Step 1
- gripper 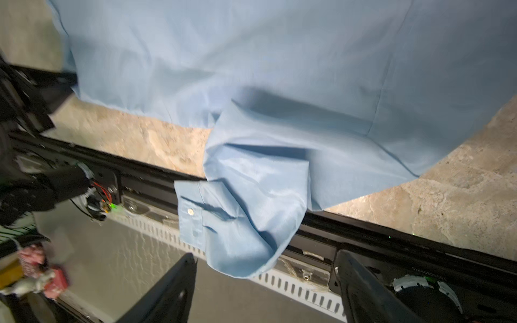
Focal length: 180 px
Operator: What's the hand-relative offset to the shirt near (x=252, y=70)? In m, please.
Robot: 0.013 m to the left, 0.078 m up and 0.187 m forward
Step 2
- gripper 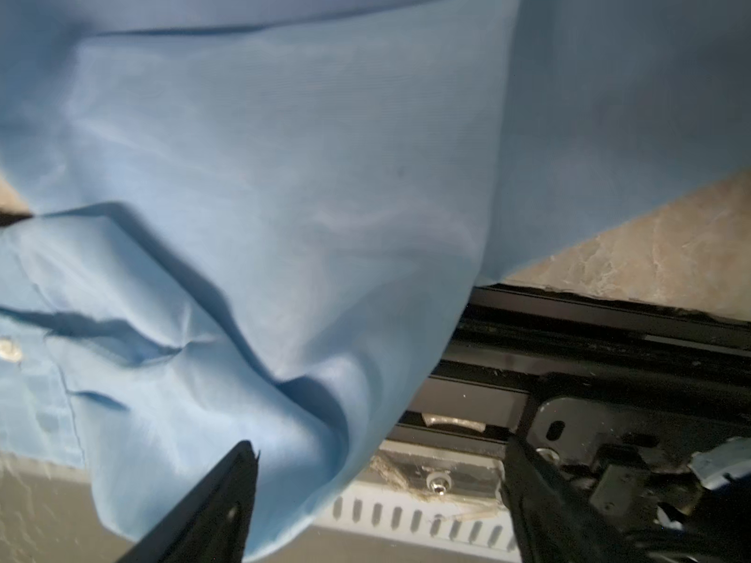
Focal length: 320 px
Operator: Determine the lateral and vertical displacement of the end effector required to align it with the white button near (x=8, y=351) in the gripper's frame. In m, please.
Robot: 0.157 m to the left and 0.000 m up
